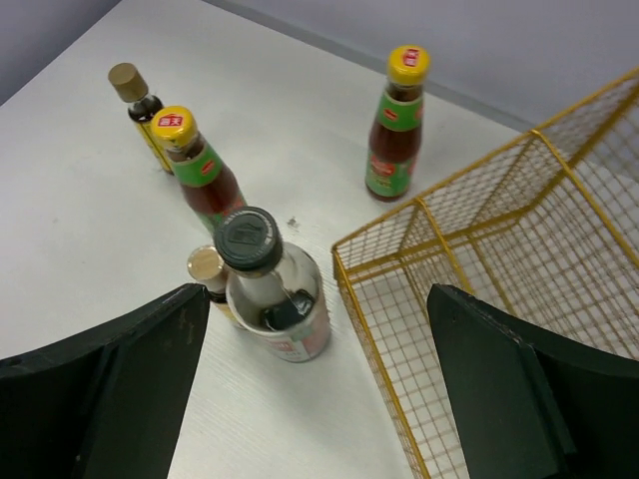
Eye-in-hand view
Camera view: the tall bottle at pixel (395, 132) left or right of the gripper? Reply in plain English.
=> Horizontally, the tall bottle at pixel (395, 132) is offset from the gripper to the right.
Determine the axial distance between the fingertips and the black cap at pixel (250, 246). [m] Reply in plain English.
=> The gripper's remaining advance to be level with the black cap at pixel (250, 246) is 0.036 m.
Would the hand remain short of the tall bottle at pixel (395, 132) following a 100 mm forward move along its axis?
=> Yes
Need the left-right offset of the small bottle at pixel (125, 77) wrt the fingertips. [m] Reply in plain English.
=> The left/right gap between the gripper fingers and the small bottle at pixel (125, 77) measures 0.182 m left.
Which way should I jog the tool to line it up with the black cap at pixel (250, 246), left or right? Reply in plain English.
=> To reach the black cap at pixel (250, 246), the hand has to go left.
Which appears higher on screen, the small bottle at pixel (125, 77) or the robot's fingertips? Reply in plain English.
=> In the picture, the small bottle at pixel (125, 77) appears higher than the robot's fingertips.
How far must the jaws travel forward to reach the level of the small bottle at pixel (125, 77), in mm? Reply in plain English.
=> Only counting the approach direction, the small bottle at pixel (125, 77) is forward of the fingertip plane by 272 mm.
